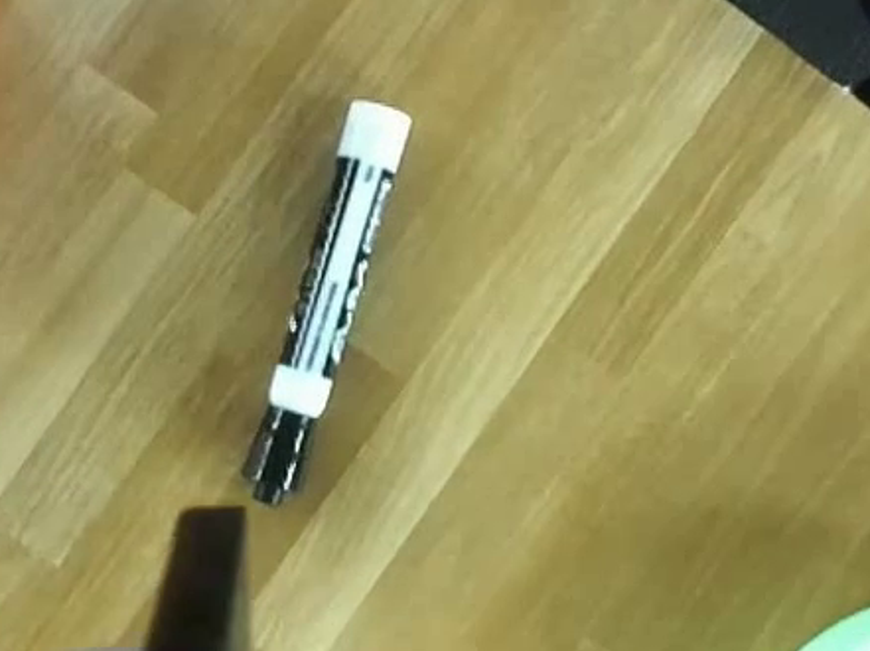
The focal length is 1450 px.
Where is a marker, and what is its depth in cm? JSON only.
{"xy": [324, 292], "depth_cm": 42.1}
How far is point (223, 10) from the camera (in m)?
0.44
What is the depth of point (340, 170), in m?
0.43
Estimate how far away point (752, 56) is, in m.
0.45
